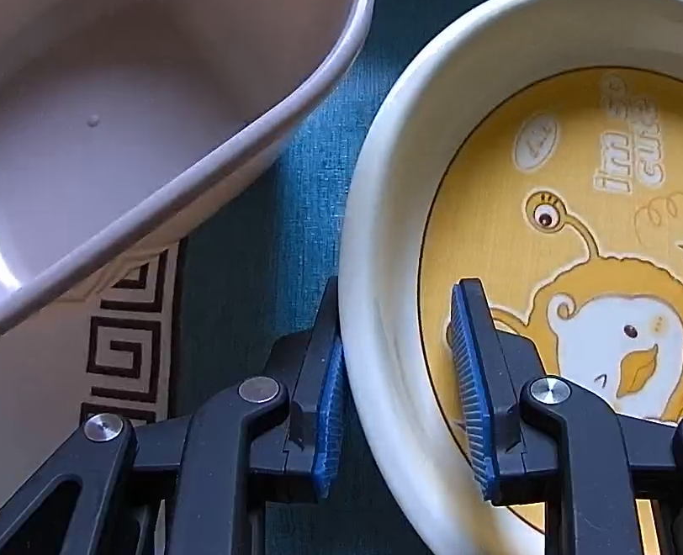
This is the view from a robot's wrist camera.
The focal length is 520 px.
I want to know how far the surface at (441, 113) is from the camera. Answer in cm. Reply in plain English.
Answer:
It's roughly 13cm from the lens.
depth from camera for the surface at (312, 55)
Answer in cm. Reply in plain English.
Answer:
It's roughly 12cm from the lens.
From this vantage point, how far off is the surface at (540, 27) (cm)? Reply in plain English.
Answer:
Somewhere near 13cm.
